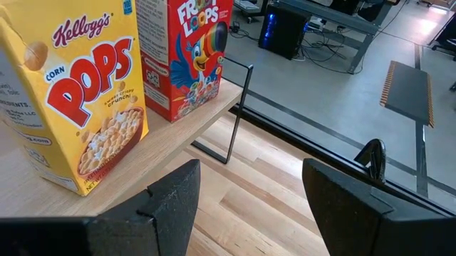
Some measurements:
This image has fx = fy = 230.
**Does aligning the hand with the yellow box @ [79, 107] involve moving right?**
No

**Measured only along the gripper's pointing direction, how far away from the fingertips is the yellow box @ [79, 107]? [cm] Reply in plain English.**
The forward offset of the yellow box @ [79, 107] from the gripper's fingertips along the gripper's axis is 1.9 cm.

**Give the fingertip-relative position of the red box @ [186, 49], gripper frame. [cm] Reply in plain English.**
In the end effector's own frame, reaching the red box @ [186, 49] takes a move of 4.6 cm to the left, 5.0 cm up and 8.8 cm forward.

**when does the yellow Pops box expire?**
I can't tell the expiry date from this photo.

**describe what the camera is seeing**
Cereal boxes, a yellow Kellogg's Pops one and a red one with a blue bird, stand on a wooden shelf at the left. Two dark gripper fingers reach in from the bottom over a lower wooden surface. Behind is a grey floor with a dark computer-like case, some cables and a dark flat object with tan edges.

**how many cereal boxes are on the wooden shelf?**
There are two cereal boxes on the shelf.

